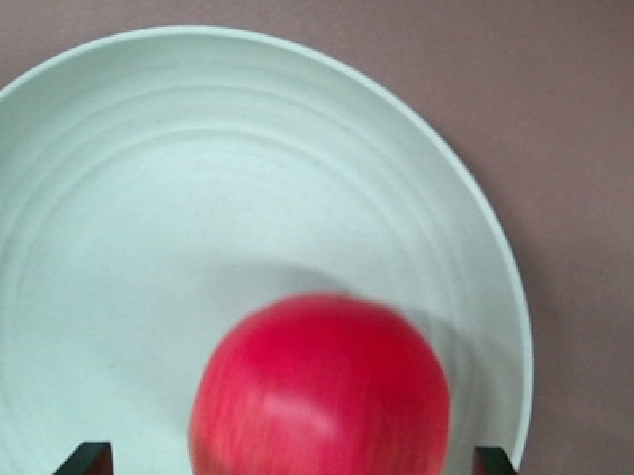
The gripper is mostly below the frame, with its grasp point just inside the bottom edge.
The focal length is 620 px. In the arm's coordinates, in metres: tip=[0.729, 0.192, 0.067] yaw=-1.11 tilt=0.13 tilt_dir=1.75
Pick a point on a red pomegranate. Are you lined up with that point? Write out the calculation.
Red pomegranate: pixel (321, 428)
Where the gripper would land: (298, 459)
Offset right in the image ~ 0.008 m
Offset up in the image ~ 0.011 m
Image right, in the arm's axes = (cos(yaw), sin(yaw)) = (cos(-1.11), sin(-1.11)) = (0.445, -0.896)
Image up, in the arm's axes = (-sin(yaw), cos(yaw)) = (0.896, 0.445)
Move = offset right * image right + offset up * image up = 0.008 * (0.445, -0.896) + 0.011 * (0.896, 0.445) = (0.013, -0.002) m
New position = tip + move = (0.729, 0.192) + (0.013, -0.002) = (0.742, 0.190) m
Length of the move = sqrt(0.013**2 + (-0.002)**2) = 0.013 m
Lined up (within 0.02 m)? 0.013 < 0.02, so yes
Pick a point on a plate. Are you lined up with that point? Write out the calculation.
Plate: pixel (145, 234)
Where the gripper would land: (298, 459)
Offset right in the image ~ -0.069 m
Offset up in the image ~ 0.056 m
Image right, in the arm's axes = (cos(yaw), sin(yaw)) = (cos(-1.11), sin(-1.11)) = (0.445, -0.896)
Image up, in the arm's axes = (-sin(yaw), cos(yaw)) = (0.896, 0.445)
Move = offset right * image right + offset up * image up = -0.069 * (0.445, -0.896) + 0.056 * (0.896, 0.445) = (0.019, 0.087) m
New position = tip + move = (0.729, 0.192) + (0.019, 0.087) = (0.748, 0.279) m
Length of the move = sqrt(0.019**2 + 0.087**2) = 0.089 m
Lined up (within 0.02 m)? 0.089 >= 0.02, so no
